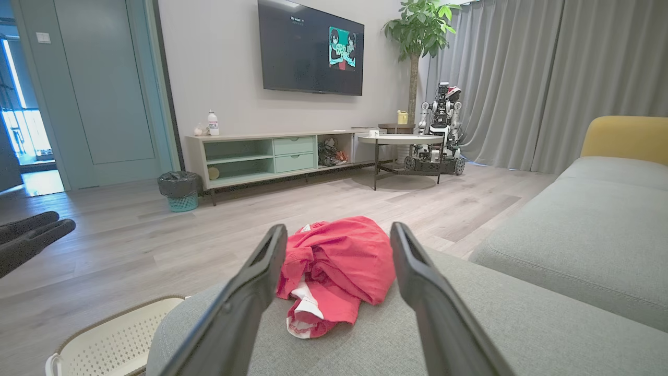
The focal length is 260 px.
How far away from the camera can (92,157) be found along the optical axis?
210.8 centimetres

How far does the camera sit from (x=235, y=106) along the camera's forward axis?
2.220 meters

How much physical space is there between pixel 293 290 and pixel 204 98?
2.221 m

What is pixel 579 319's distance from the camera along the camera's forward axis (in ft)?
1.087

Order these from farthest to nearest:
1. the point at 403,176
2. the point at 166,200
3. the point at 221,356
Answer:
the point at 403,176 → the point at 166,200 → the point at 221,356

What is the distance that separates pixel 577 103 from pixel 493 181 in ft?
4.418

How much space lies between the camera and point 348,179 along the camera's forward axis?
275.8 centimetres

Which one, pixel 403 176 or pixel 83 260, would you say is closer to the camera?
pixel 83 260

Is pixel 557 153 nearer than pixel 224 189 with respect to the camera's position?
No

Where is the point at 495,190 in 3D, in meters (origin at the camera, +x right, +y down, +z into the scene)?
(1.485, -0.171, 2.357)

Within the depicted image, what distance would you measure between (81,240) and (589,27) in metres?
4.750

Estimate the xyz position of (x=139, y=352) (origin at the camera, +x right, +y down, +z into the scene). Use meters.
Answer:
(-0.546, 0.402, 0.702)

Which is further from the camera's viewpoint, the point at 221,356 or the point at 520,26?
the point at 520,26

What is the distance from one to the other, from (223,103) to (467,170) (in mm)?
2857

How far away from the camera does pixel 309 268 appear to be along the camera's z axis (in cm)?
39.0

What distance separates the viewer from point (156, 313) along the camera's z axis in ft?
2.364

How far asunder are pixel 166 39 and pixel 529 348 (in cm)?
251.5

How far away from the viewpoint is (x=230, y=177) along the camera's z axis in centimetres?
211.5

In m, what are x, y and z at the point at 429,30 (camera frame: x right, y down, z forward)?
(1.123, -2.121, 2.999)

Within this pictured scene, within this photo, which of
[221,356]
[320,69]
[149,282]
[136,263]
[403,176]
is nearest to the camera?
[221,356]

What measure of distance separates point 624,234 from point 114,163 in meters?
3.137

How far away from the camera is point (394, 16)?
313.5 centimetres

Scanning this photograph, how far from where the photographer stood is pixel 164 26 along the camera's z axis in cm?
178.4
